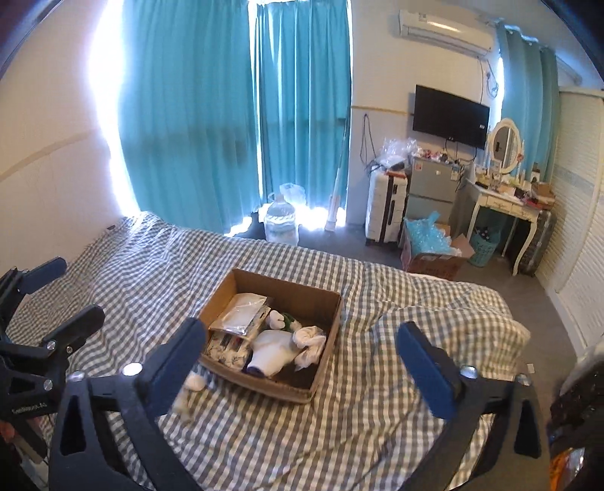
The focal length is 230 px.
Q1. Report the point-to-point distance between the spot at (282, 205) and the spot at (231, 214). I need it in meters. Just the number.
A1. 0.532

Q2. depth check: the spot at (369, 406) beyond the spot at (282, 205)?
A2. No

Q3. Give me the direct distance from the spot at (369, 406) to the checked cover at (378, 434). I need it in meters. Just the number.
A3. 0.057

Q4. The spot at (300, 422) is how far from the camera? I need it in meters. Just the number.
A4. 0.317

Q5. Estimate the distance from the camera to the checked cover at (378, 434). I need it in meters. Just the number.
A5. 0.276

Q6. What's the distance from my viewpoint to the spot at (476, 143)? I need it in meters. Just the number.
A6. 1.447

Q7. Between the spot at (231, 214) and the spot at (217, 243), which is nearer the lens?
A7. spot at (217, 243)

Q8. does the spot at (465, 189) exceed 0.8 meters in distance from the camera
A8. Yes

